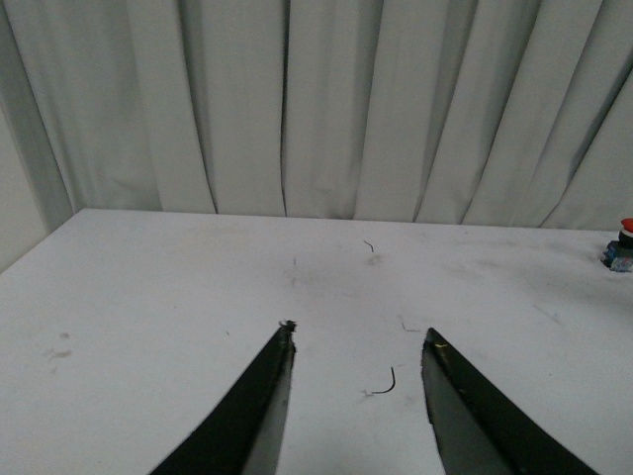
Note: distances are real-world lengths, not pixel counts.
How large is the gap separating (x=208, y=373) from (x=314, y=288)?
0.185 m

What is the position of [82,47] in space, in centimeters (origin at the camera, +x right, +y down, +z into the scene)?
(-32.5, -27.1, 54.0)

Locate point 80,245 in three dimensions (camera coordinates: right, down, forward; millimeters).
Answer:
(-368, 5, 608)

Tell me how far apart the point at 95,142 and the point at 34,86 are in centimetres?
10.6

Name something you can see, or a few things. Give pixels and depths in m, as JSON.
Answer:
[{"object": "white table", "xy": [148, 297], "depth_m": 0.511}]

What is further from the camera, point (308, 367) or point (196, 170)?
point (196, 170)

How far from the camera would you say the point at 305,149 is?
620 millimetres

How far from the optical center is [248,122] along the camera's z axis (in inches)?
23.27

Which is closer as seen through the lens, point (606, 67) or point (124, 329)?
point (124, 329)

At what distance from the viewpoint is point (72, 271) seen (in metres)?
0.553

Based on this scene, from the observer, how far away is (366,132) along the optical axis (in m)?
0.593

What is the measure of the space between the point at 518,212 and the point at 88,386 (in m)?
0.678

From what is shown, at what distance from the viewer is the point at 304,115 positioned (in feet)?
1.915

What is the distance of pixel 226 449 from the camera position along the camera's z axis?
0.061 m

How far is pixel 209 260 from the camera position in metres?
0.585

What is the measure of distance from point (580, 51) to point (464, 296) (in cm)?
35.5

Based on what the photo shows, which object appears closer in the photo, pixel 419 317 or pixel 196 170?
pixel 419 317

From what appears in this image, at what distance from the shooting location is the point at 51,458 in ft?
1.066
